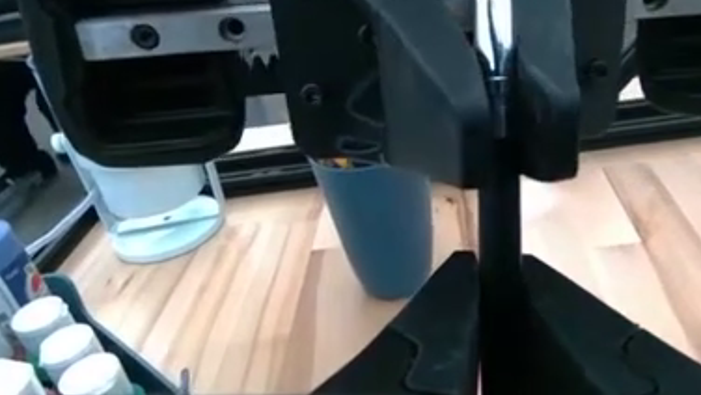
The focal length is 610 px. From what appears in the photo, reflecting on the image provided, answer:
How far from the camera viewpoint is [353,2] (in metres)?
0.115

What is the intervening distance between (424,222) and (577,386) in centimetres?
37.6

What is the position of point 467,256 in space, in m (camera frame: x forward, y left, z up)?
(0.103, -0.020, -0.010)

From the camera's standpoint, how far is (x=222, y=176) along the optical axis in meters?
0.677

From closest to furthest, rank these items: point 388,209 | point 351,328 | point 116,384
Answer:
1. point 116,384
2. point 388,209
3. point 351,328

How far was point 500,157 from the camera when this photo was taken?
0.289 ft

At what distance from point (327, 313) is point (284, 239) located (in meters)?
0.124

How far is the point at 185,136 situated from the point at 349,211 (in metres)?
0.260

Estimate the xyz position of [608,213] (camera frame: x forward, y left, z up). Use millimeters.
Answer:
(499, -224, -14)

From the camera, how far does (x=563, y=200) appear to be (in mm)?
531

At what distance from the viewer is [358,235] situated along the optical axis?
429mm

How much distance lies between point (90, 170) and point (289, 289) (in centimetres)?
20.7

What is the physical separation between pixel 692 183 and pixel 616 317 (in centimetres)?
51.8

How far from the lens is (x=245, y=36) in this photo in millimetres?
146

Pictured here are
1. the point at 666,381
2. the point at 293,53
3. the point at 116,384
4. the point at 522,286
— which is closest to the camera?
the point at 666,381

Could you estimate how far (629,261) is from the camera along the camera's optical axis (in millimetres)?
442

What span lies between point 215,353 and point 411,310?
406mm

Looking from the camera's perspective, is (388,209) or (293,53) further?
(388,209)

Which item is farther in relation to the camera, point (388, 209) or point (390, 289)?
point (390, 289)

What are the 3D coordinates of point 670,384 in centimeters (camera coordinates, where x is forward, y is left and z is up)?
(5.7, -3.2, -1.9)

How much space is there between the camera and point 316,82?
0.445 ft

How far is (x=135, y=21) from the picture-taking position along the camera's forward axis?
0.148m

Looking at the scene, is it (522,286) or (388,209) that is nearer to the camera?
(522,286)
